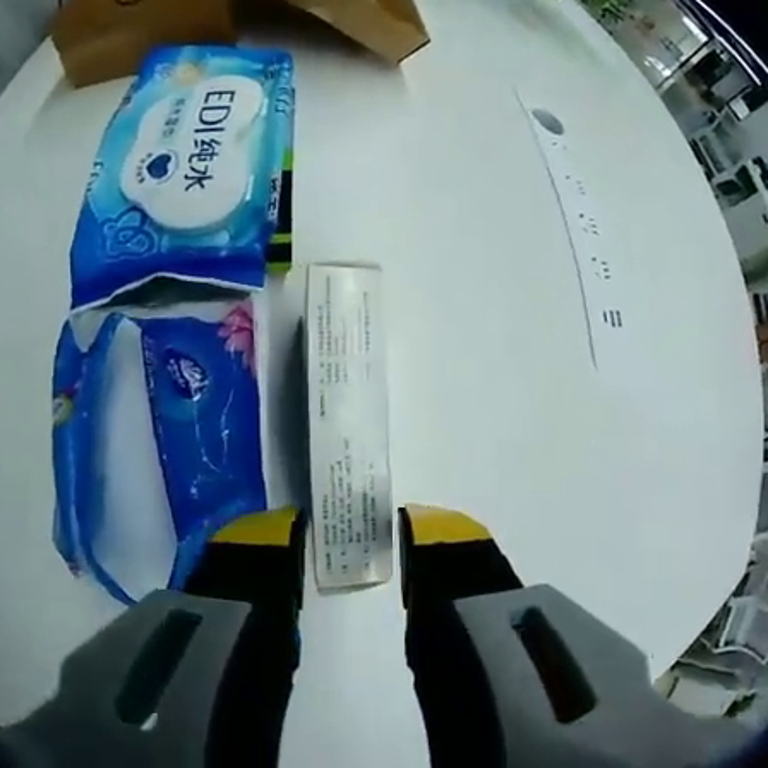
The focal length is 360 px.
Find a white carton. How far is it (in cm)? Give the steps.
Position in the image: (359, 450)
Endpoints: (310, 427), (387, 424)
Span in the image = √((387 − 310)² + (427 − 424)²) = 77 px
Physical span ≈ 2.8 cm
Depth = focal length × physical span / span in the image = 360 × 2.8 / 77 = 13.1 cm
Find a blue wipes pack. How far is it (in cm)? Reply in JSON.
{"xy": [184, 189], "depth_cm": 15.0}
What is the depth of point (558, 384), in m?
0.210
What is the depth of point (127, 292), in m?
0.135
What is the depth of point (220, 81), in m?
0.163
